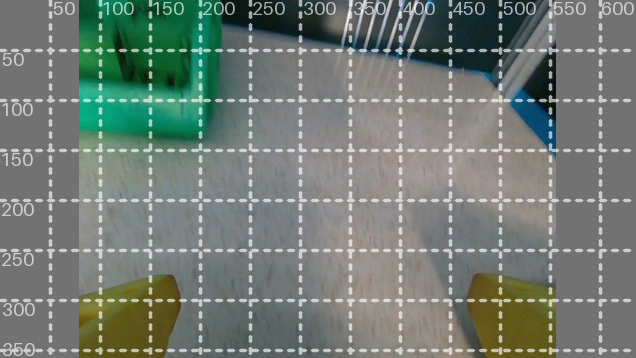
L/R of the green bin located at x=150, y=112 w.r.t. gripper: Left
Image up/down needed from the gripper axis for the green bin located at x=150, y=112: Up
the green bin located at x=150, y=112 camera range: 8 inches
